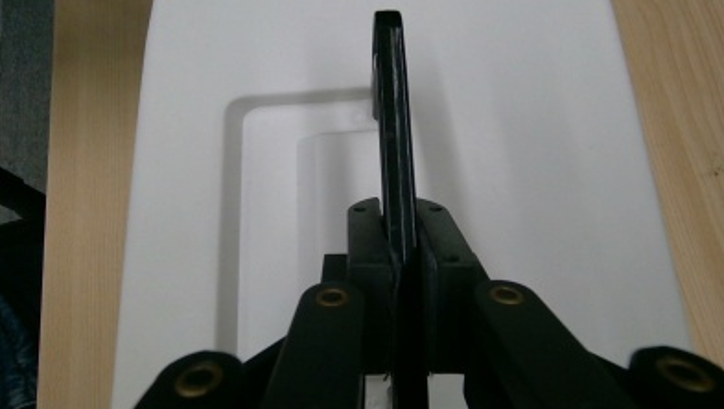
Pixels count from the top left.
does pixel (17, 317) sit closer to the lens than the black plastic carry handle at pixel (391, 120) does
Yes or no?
No
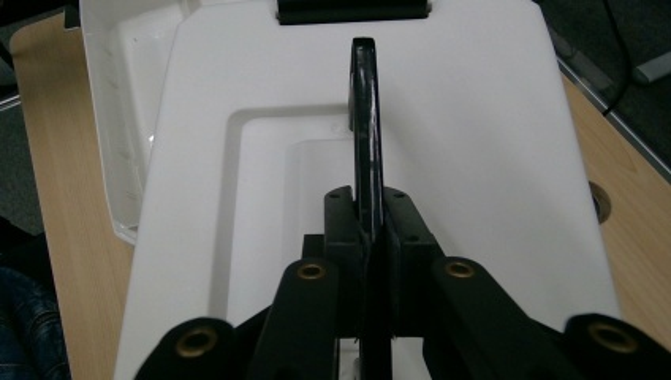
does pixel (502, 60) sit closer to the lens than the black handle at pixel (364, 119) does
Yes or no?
No
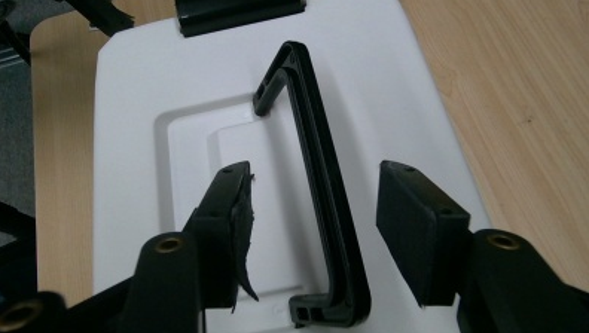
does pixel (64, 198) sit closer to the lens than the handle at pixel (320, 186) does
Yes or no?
No
